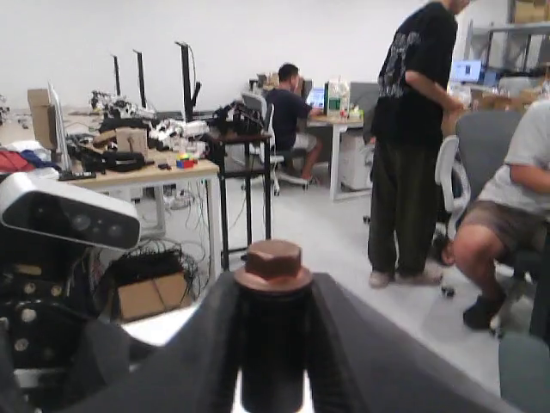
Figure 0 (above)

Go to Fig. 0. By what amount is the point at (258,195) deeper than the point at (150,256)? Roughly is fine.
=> 1.4 meters
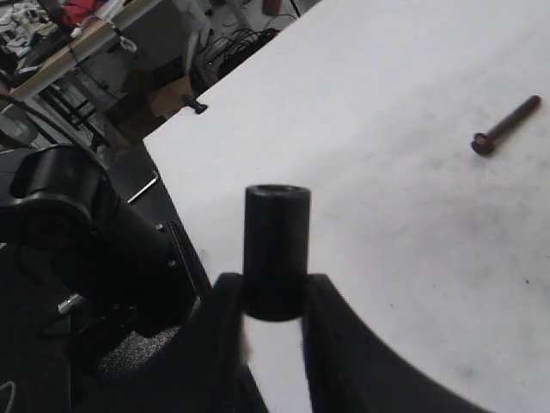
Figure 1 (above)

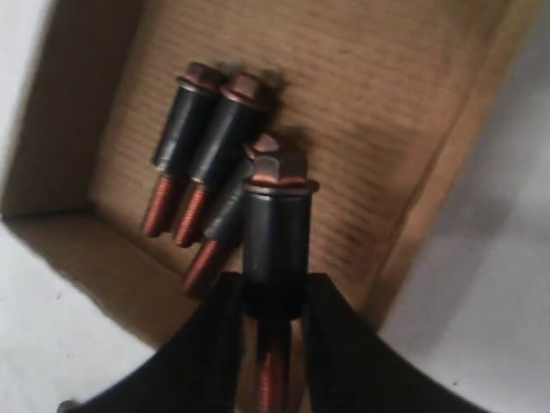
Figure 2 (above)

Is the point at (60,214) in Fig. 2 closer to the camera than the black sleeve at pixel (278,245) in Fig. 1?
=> no
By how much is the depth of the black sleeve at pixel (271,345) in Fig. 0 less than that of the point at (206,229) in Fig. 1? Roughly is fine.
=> 0.4 meters
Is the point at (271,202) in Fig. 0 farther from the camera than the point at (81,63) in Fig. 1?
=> yes
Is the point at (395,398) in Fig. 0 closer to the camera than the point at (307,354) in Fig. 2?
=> yes
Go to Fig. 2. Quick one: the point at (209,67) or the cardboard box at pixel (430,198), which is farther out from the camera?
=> the point at (209,67)
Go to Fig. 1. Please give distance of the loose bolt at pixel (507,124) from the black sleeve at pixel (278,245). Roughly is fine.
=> 0.3 meters
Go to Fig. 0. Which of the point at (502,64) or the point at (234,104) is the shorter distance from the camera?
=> the point at (234,104)
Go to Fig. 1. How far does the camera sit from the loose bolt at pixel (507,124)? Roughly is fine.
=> 0.4 meters
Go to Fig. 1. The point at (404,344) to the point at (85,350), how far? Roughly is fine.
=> 0.3 meters
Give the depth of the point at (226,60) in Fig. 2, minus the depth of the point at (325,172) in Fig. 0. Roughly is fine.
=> -4.2 meters
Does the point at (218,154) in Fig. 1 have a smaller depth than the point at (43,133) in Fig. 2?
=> no
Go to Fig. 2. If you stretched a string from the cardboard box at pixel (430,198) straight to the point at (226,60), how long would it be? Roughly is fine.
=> 0.1 meters
